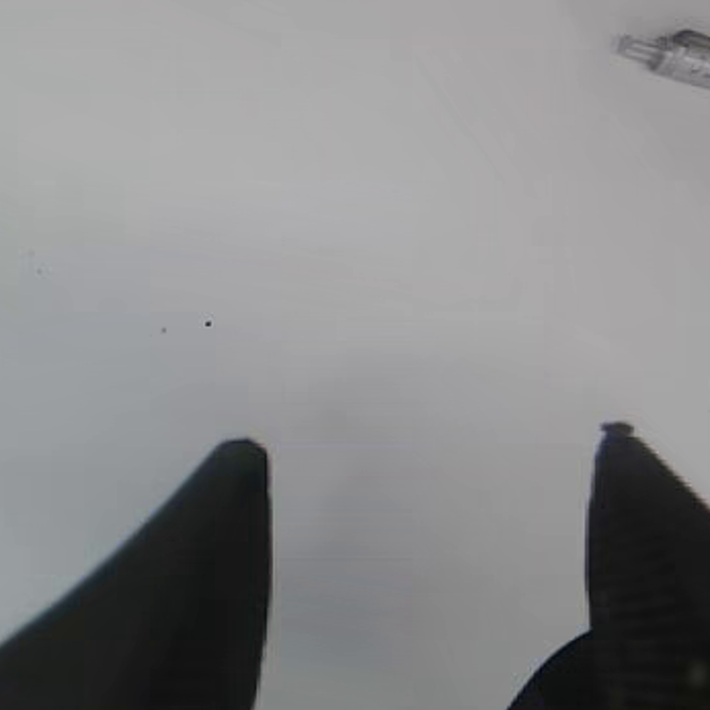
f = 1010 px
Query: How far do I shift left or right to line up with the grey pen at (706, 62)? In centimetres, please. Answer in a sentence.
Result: Lining my fingers up with the grey pen at (706, 62) takes a sideways move of 8.8 cm right.
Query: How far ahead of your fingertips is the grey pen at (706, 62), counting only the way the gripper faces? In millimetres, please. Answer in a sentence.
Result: The remaining forward travel before the fingers are even with the grey pen at (706, 62) is 217 mm.
